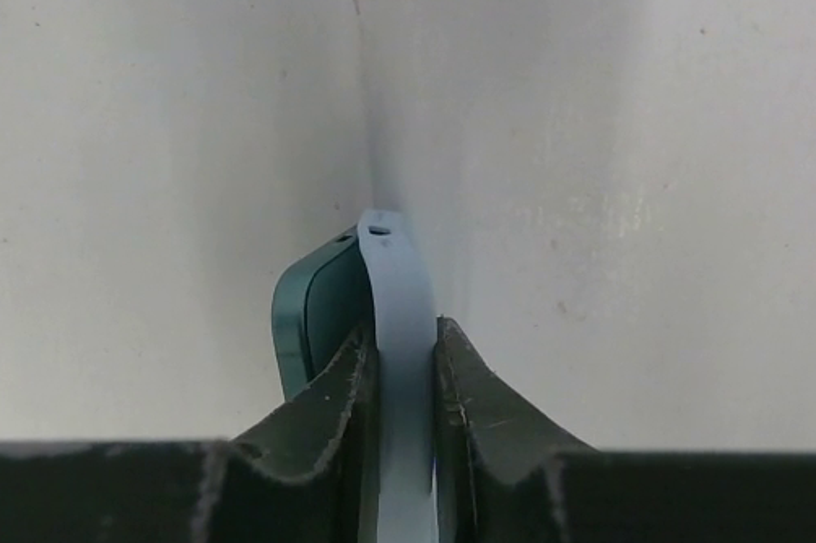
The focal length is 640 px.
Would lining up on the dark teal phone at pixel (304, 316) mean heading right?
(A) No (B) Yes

(A) No

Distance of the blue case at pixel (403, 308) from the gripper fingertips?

1.0 cm

